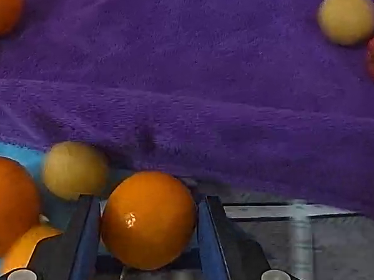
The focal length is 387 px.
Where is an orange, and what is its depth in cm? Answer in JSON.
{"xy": [149, 218], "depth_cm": 10.0}
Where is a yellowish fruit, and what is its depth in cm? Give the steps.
Position in the image: (73, 170)
Edges: (43, 166), (108, 178)
Apparent size = √((108 - 43)² + (178 - 166)²) = 66 px
Physical size ≈ 2.5 cm
Depth = focal length × physical size / apparent size = 387 × 2.5 / 66 = 14.7 cm
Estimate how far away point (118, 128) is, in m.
0.136
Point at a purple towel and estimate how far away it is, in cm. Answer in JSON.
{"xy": [203, 33], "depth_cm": 19.1}
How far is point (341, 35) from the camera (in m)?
0.163
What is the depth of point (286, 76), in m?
0.165
